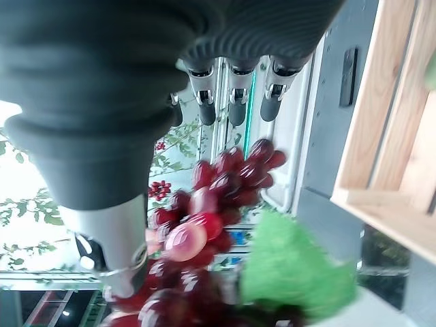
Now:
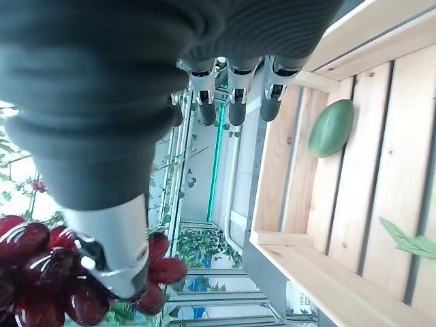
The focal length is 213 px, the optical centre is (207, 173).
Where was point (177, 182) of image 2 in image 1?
[220, 140]
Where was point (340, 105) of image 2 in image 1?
out of view
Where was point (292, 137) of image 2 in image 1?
[399, 66]
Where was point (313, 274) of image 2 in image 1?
[428, 238]
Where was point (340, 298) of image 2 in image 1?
out of view
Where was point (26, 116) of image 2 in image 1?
on the gripper
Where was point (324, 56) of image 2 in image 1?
out of view
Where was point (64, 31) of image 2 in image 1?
on the gripper
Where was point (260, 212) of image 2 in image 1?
[346, 167]
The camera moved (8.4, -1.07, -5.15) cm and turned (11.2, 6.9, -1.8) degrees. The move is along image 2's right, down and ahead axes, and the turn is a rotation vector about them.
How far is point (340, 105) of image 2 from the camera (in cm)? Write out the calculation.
Same point in image 1: out of view, so can't triangulate
Depth by eye ≈ 36.9 cm
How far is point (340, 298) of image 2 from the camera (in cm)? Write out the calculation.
Same point in image 1: out of view, so can't triangulate
Depth by eye ≈ 28.0 cm
